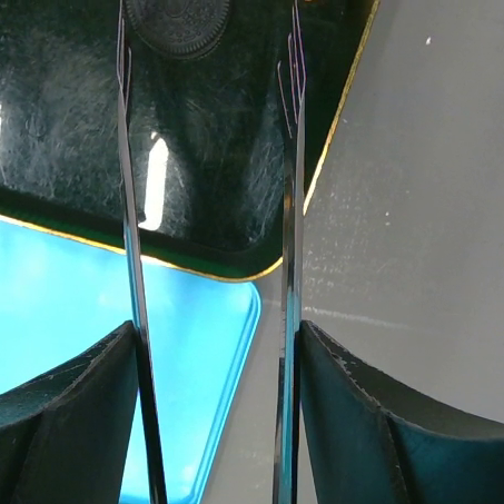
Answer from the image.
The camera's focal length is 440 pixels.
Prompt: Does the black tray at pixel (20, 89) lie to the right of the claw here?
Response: No.

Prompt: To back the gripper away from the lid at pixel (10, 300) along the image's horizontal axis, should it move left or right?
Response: Right.

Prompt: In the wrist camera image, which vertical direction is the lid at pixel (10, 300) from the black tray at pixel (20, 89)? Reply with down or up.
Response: Down.

